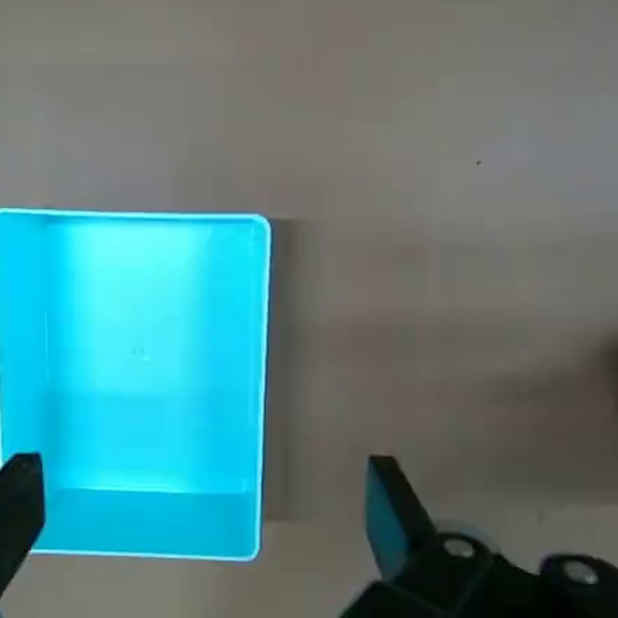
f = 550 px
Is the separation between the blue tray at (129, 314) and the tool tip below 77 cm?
yes
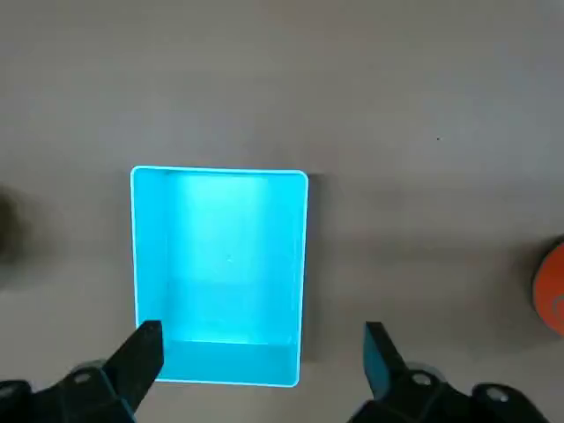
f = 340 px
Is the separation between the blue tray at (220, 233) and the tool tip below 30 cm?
no
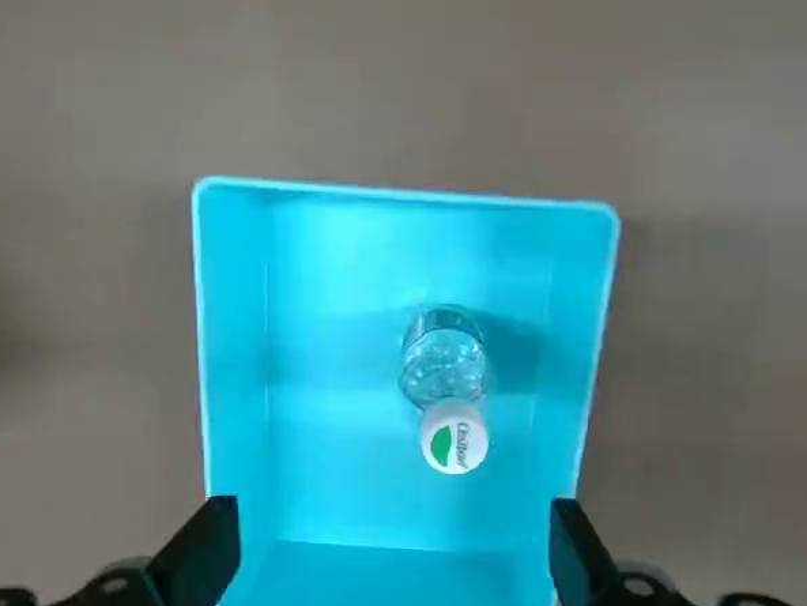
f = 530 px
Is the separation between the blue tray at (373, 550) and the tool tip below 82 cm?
yes
